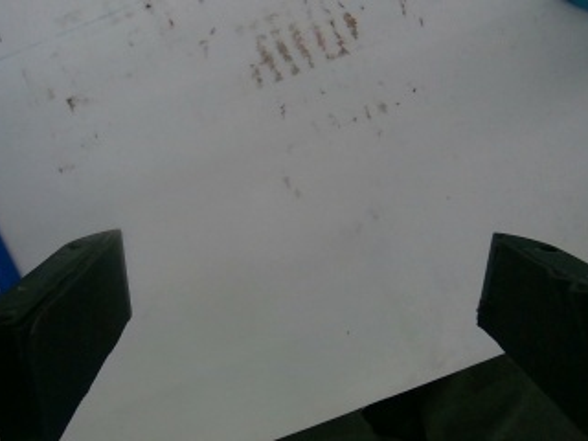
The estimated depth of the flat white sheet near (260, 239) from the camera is 10.2 inches.
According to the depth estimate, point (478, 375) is 16.8 inches from the camera.
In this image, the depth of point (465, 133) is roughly 10.4 inches.
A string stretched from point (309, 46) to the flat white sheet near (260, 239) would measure 4.9 inches.
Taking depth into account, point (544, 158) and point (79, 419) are 14.0 inches apart.
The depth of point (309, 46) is 9.8 inches.
